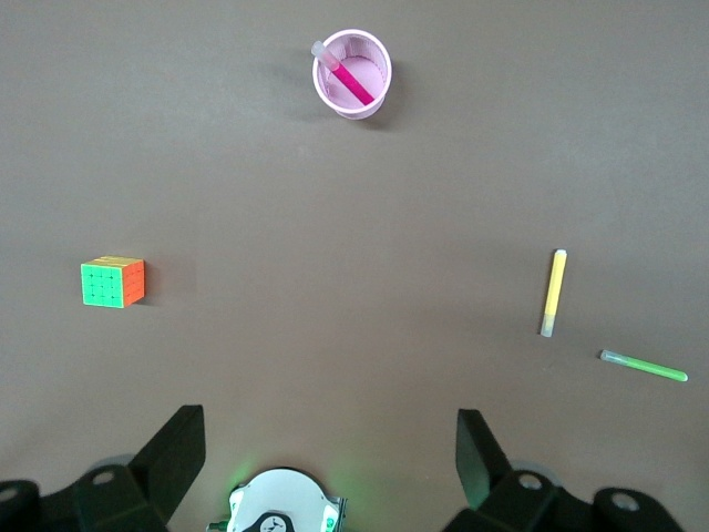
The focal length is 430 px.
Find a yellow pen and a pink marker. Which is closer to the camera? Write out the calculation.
Yellow pen: pixel (559, 257), depth ≈ 61.2 cm
Pink marker: pixel (321, 52), depth ≈ 47.0 cm
Depths: 47.0 < 61.2
Answer: pink marker
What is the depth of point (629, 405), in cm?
67.0
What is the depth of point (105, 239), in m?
0.65
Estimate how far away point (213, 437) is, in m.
0.72
